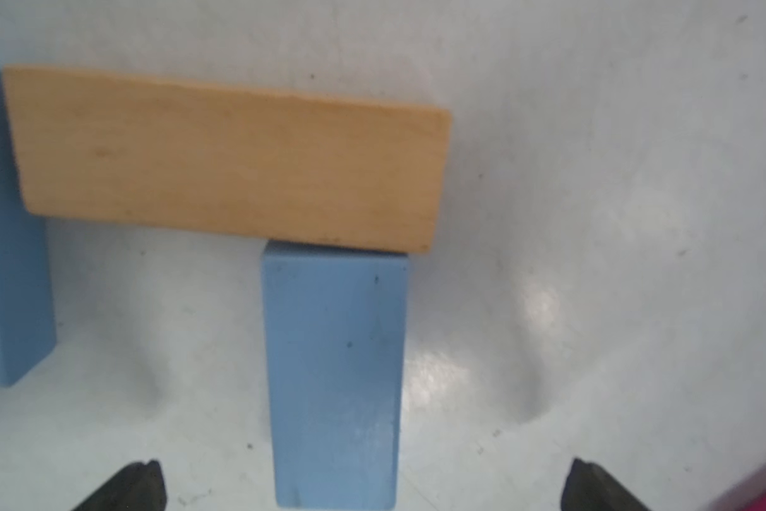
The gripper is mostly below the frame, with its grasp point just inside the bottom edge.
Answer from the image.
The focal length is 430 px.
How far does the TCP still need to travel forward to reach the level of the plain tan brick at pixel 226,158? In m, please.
0.008

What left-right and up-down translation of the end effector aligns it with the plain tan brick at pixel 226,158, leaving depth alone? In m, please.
left 0.025, up 0.068

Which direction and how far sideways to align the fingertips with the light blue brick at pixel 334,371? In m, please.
left 0.008

